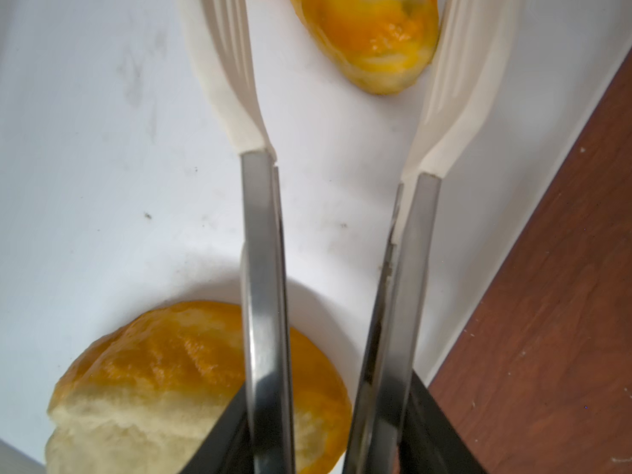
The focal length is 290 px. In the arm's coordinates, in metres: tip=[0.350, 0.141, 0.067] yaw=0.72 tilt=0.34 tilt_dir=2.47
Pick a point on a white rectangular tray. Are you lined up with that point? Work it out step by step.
White rectangular tray: pixel (90, 217)
Spot straight below the gripper: (342, 312)
Error right in the picture ≈ -0.132 m
Error up in the picture ≈ 0.042 m
Picture right, in the arm's axes = (cos(yaw), sin(yaw)) = (cos(0.72), sin(0.72)) = (0.752, 0.659)
Picture up, in the arm's axes = (-sin(yaw), cos(yaw)) = (-0.659, 0.752)
Move = error right × picture right + error up × picture up = -0.132 × (0.752, 0.659) + 0.042 × (-0.659, 0.752) = (-0.127, -0.055) m
Target = tip + move = (0.350, 0.141) + (-0.127, -0.055) = (0.223, 0.086) m
Length of the move = √((-0.127)² + (-0.055)²) = 0.138 m
Lined up (within 0.02 m)? 0.138 ≥ 0.02, so no
